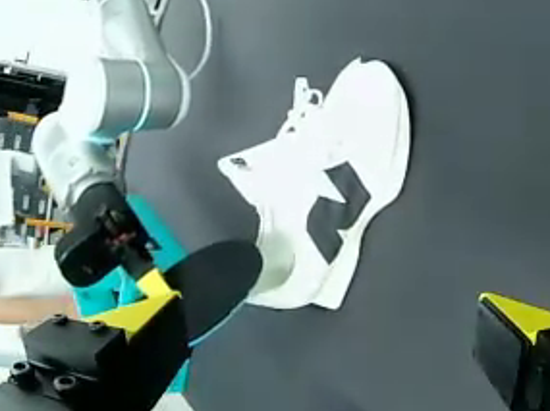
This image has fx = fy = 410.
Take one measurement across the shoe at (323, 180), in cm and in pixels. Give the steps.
True size ≈ 23.9 cm
Opposite edges: (301, 80), (347, 289)
Size in pixels = √((347 - 301)² + (289 - 80)²) = 214 px
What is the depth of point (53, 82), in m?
2.28
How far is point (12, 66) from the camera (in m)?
2.15
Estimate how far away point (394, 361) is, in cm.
39.0
